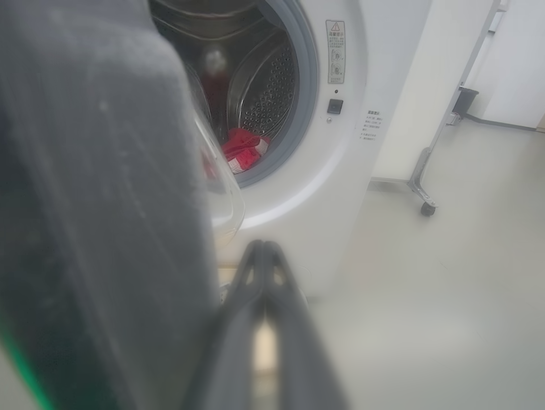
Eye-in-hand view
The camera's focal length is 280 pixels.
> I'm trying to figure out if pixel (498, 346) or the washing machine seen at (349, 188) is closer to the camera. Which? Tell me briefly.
The washing machine seen at (349, 188), it seems.
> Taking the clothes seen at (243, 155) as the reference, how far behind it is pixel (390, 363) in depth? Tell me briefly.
14.8 cm, approximately.
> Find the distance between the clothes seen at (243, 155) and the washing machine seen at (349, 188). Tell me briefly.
About 18.9 cm.
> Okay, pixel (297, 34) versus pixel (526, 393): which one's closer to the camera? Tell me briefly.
Going with pixel (297, 34).
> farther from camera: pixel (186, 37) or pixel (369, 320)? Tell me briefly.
The farther one is pixel (369, 320).
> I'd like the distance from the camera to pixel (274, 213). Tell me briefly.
Depth: 49.3 cm.
